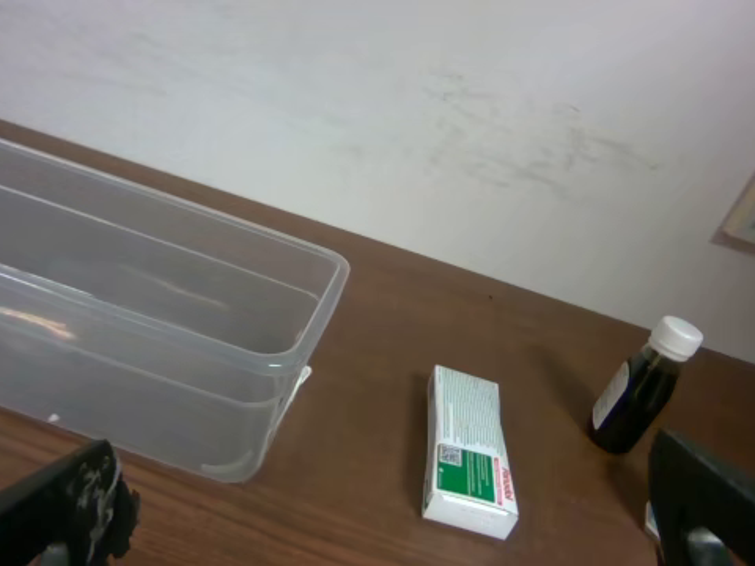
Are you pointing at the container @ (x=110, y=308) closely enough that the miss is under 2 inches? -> Nope
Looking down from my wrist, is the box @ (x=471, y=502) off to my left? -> Nope
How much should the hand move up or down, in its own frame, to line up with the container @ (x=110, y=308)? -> 1.5 inches down
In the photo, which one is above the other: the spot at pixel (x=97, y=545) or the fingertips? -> The fingertips
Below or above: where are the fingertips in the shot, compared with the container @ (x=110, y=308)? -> Below
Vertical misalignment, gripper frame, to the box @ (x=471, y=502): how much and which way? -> 6.4 inches down
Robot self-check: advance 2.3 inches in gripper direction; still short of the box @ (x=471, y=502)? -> Yep
